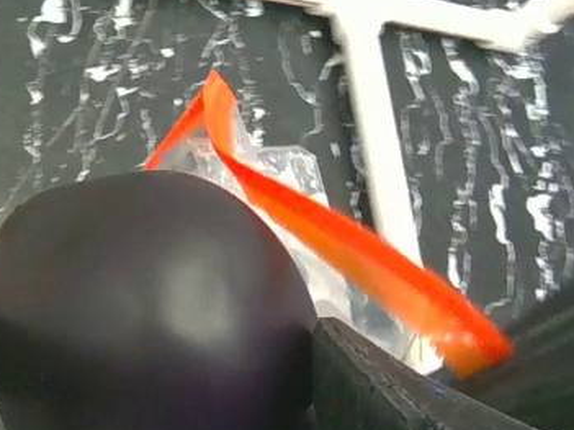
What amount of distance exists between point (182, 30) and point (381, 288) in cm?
38.4

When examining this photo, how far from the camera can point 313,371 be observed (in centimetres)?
14.3

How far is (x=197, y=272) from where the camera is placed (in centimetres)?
12.7

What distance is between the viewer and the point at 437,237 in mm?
571

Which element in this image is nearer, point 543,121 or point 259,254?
point 259,254

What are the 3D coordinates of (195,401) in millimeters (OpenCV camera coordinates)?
(-16, 33, 123)

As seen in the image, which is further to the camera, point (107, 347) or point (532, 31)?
point (532, 31)

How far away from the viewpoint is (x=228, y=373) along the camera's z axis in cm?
12.4

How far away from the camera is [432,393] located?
0.104 m

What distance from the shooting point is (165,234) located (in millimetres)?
131

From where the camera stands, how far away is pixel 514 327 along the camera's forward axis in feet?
0.473

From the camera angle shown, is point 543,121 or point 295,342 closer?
point 295,342

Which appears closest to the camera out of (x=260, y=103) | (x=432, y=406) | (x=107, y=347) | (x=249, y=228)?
(x=432, y=406)

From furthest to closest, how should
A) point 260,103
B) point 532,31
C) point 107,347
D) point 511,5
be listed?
1. point 511,5
2. point 532,31
3. point 260,103
4. point 107,347

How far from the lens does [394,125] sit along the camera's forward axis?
58.2 cm

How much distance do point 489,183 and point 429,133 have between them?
72 mm

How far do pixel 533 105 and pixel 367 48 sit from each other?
0.225 m

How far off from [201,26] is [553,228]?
0.360 m

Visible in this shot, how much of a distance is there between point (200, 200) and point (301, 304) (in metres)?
0.029

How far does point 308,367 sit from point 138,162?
12.43 inches

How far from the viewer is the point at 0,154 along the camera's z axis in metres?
0.382

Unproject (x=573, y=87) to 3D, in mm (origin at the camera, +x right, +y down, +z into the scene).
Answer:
(272, -122, 749)

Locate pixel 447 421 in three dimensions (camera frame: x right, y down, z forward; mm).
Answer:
(20, 26, 93)
